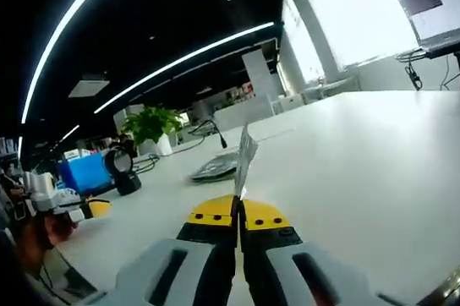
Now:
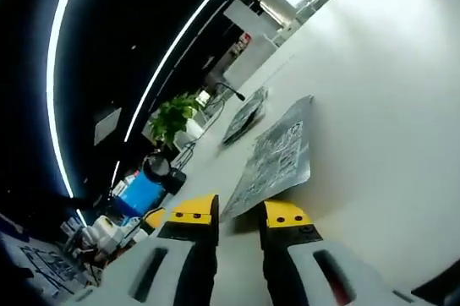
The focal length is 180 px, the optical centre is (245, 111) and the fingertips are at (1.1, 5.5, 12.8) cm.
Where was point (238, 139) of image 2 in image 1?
[208, 182]
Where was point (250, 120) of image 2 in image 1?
[228, 173]
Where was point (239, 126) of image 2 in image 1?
[215, 172]
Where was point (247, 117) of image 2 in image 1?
[227, 168]
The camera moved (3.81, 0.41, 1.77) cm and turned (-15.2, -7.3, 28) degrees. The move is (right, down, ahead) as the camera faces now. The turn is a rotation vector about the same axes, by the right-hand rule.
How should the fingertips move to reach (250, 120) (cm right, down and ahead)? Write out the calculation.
Same point in image 1: (228, 173)
Lens distortion: small
Without the rotation = (228, 173) rotated by (15.2, 7.3, -28) degrees = (269, 120)
Shift in x = 269 - 250 = 19 px
Pixels from centre = 269 - 245 = 24 px
Depth = (focal length * move right - pixels from centre * move ahead) / shift = (180 * 3.81 - 24 * 1.77) / 19 = (685.8 - 42.48) / 19 = 643.32 / 19 = 33.9 cm
Right of the camera = (x - centre x) * depth / focal length = (250 - 245) * 33.9 / 180 = 0.9 cm
Down from the camera = (y - centre y) * depth / focal length = (120 - 111) * 33.9 / 180 = 1.7 cm
From the fingertips = (right, down, depth) - fingertips = (0.9, 1.7, 33.9) - (1.1, 5.5, 12.8) = (-0.2, -3.8, 21.1) cm
Between the fingers? no
